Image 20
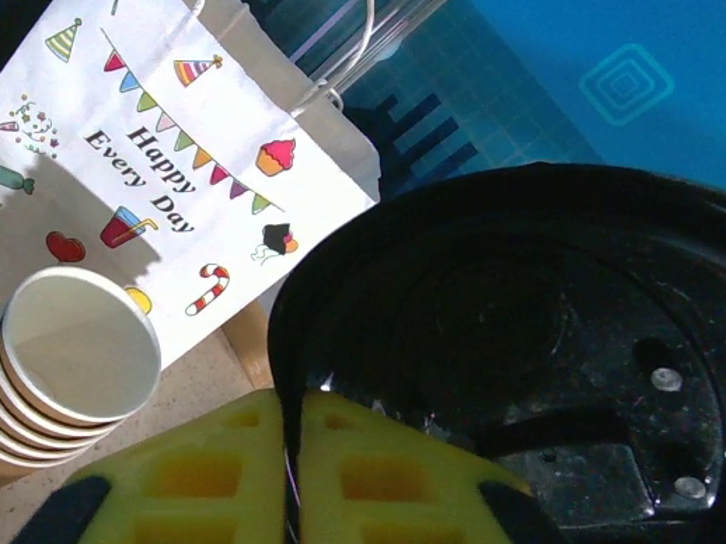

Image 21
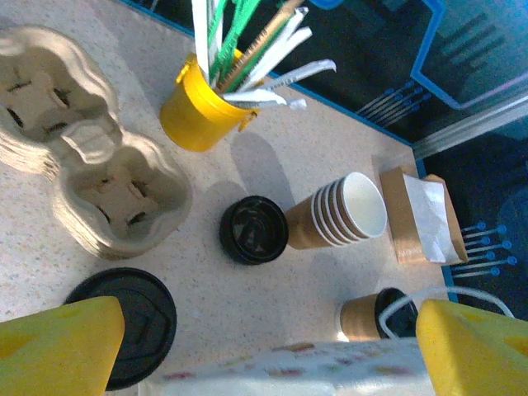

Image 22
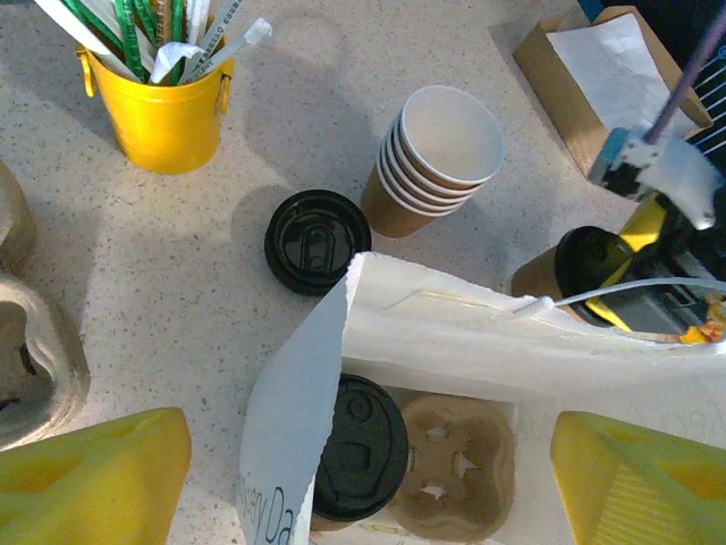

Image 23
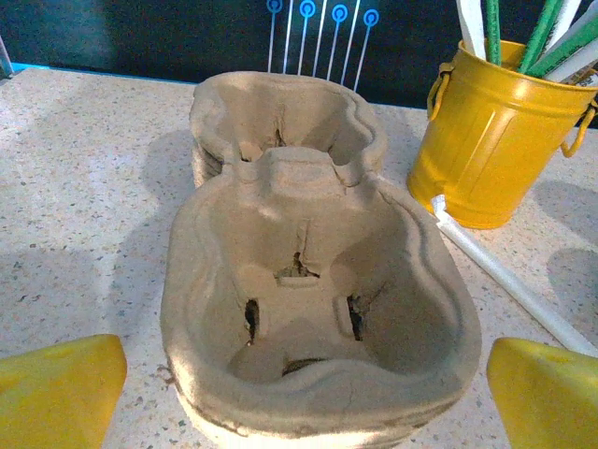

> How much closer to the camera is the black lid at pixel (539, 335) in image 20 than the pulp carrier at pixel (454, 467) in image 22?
0.283 m
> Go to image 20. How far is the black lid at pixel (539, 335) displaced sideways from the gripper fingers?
right 0.044 m
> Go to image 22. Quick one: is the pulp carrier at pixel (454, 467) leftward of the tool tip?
no
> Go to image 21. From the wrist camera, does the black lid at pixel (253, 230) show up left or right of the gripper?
left
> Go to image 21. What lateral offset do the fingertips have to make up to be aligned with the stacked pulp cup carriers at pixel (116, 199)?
left 0.151 m
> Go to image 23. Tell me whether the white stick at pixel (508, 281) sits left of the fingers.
no
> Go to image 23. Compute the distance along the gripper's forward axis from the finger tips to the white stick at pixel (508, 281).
~0.133 m
